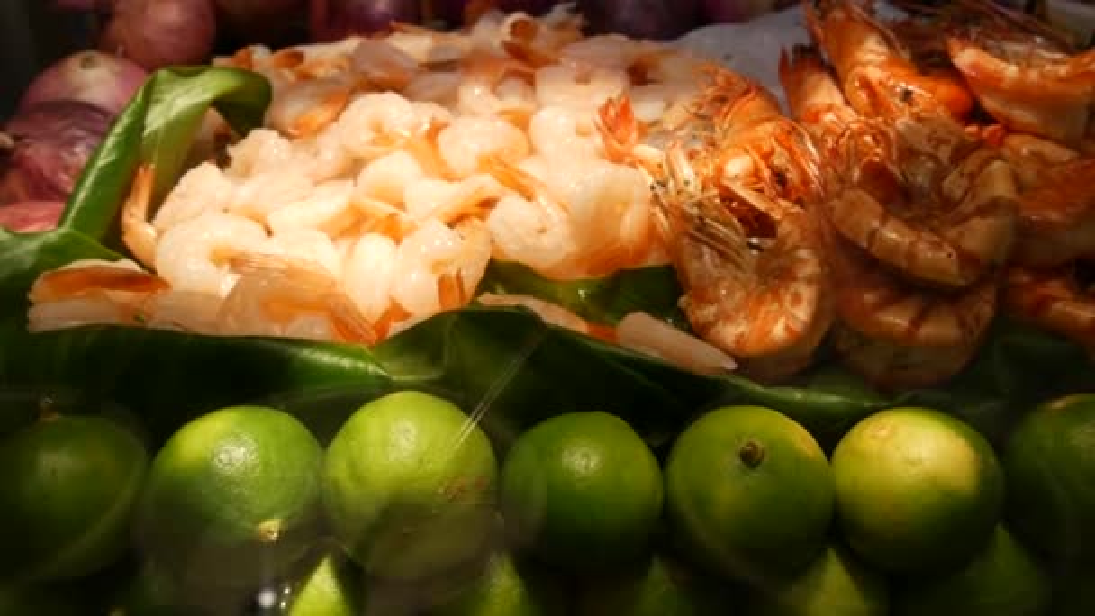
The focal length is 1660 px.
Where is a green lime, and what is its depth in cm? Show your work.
Pixel: (233, 498)
Endpoints: (161, 562), (307, 429)
Size in the image = sqrt((307 - 161)^2 + (562 - 429)^2) = 197 px
Real size ≈ 5.2 cm
Distance = focal length * real size / size in the image = 1660 * 5.2 / 197 = 43.8 cm
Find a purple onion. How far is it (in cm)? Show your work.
Pixel: (87, 81)
Endpoints: (27, 87), (146, 76)
Size in the image = sqrt((146 - 27)^2 + (87 - 76)^2) = 120 px
Real size ≈ 4.9 cm
Distance = focal length * real size / size in the image = 1660 * 4.9 / 120 = 67.8 cm
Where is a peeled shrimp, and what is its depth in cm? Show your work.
Pixel: (290, 301)
Endpoints: (233, 287), (371, 325)
Size in the image = sqrt((371 - 233)^2 + (325 - 287)^2) = 143 px
Real size ≈ 4.4 cm
Distance = focal length * real size / size in the image = 1660 * 4.4 / 143 = 51.1 cm
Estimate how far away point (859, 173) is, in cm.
50.8
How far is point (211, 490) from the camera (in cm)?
43.2
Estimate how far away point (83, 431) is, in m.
0.45
